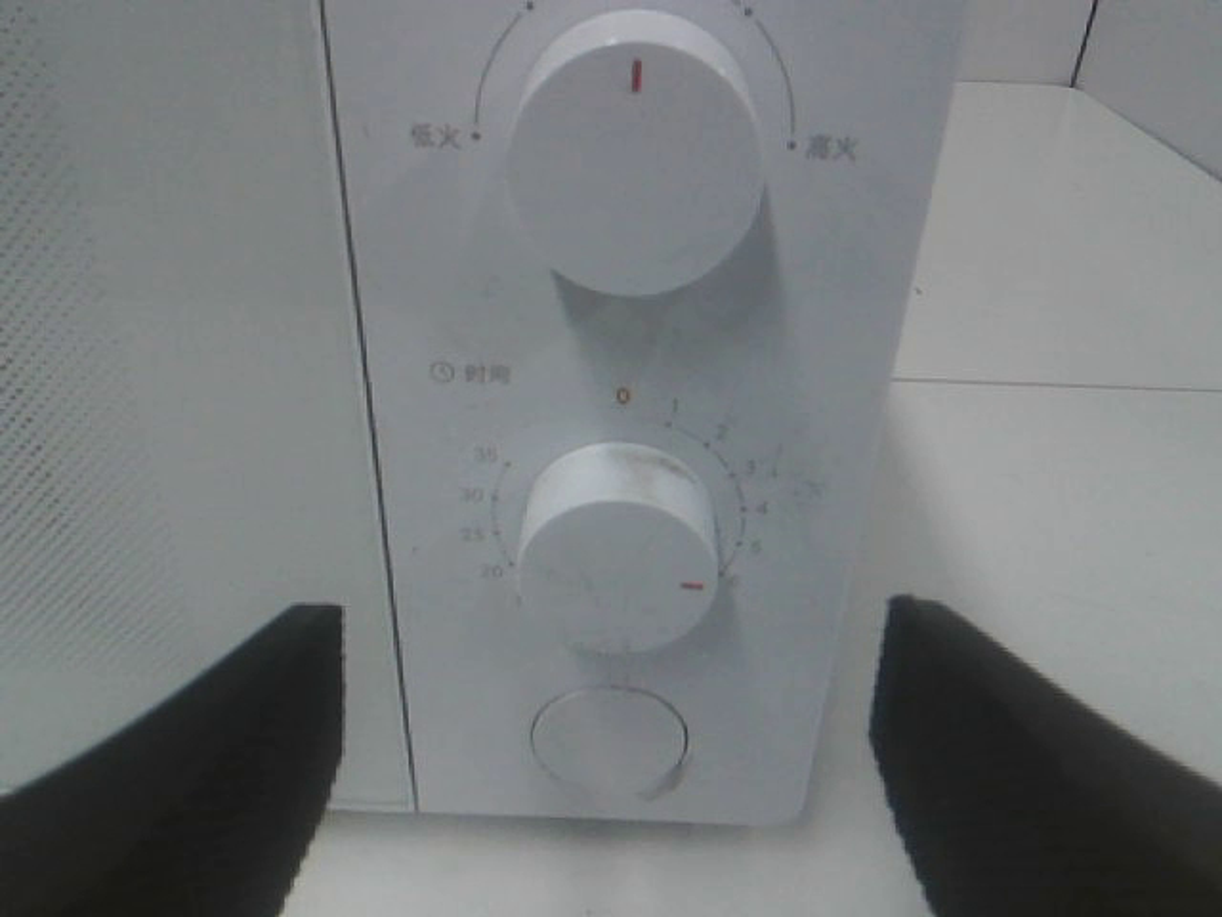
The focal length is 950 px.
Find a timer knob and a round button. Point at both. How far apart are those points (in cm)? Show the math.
Timer knob: at (619, 543), depth ≈ 17.2 cm
Round button: at (610, 742), depth ≈ 22.4 cm
Offset across the image ≈ 5.3 cm
Depth offset = 22.4 - 17.2 = 5.2 cm
Straight-line distance = √(offset across the image² + depth offset²) = √(5.3² + 5.2²) = 7.4 cm
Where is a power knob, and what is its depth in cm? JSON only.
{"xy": [634, 149], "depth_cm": 13.6}
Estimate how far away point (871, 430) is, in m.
0.177
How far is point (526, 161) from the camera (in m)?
0.137
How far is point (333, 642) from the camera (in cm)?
11.3
